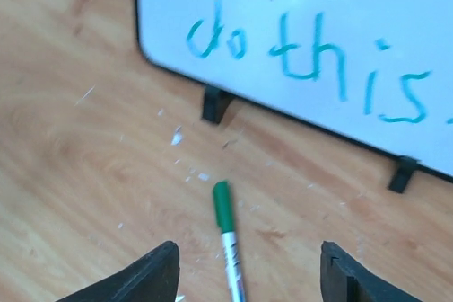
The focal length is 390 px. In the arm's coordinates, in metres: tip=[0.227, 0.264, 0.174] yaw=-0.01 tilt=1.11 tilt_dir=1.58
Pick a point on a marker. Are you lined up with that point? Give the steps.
Marker: pixel (233, 271)
Going straight down, the gripper lands at: (262, 275)
Offset right in the image ≈ -0.022 m
Offset up in the image ≈ 0.002 m
Image right, in the arm's axes = (cos(yaw), sin(yaw)) = (cos(-0.01), sin(-0.01)) = (1.000, -0.010)
Image up, in the arm's axes = (-sin(yaw), cos(yaw)) = (0.010, 1.000)
Move = offset right * image right + offset up * image up = -0.022 * (1.000, -0.010) + 0.002 * (0.010, 1.000) = (-0.022, 0.002) m
Goal = tip + move = (0.227, 0.264) + (-0.022, 0.002) = (0.205, 0.266) m
Length of the move = sqrt((-0.022)^2 + 0.002^2) = 0.022 m
Lined up (within 0.02 m)? 0.022 >= 0.02, so no
